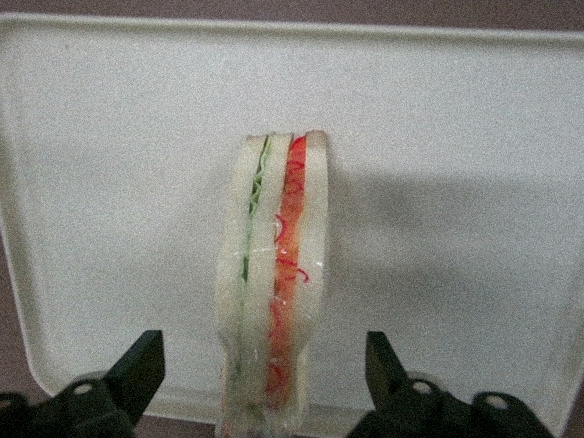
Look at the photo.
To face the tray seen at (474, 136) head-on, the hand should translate 4 inches right and 4 inches up.
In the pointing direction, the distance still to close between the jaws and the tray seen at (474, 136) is 2 inches.
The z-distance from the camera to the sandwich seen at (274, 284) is 6 inches.
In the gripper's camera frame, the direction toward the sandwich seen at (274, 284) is up.
